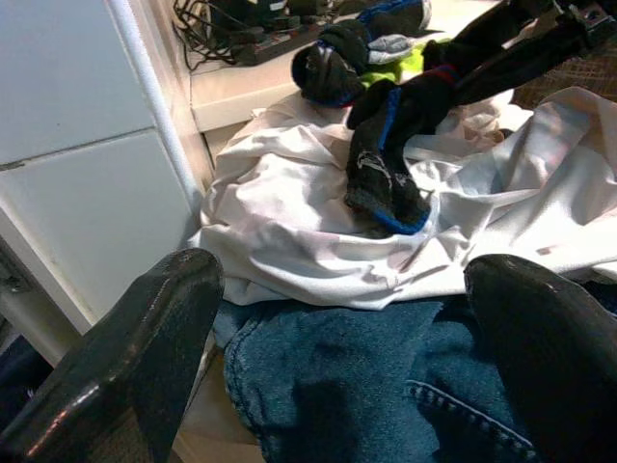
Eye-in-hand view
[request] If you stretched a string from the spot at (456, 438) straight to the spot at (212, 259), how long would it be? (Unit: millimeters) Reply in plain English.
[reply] The Euclidean distance from the spot at (456, 438) to the spot at (212, 259) measures 197 mm.
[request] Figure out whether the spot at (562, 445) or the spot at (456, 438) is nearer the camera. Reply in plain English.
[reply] Of the spot at (456, 438) and the spot at (562, 445), the camera is closer to the spot at (562, 445).
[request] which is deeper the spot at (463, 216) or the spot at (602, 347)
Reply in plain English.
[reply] Of the spot at (463, 216) and the spot at (602, 347), the one with the larger depth is the spot at (463, 216).
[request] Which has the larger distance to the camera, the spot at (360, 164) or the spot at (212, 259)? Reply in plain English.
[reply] Of the spot at (360, 164) and the spot at (212, 259), the one sitting further away is the spot at (360, 164).
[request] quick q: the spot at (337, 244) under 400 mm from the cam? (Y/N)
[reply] Y
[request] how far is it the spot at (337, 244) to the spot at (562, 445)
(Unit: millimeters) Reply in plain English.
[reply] distance from the spot at (337, 244) to the spot at (562, 445) is roughly 164 mm
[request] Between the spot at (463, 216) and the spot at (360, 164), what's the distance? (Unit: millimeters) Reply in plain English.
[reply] The Euclidean distance from the spot at (463, 216) to the spot at (360, 164) measures 73 mm.
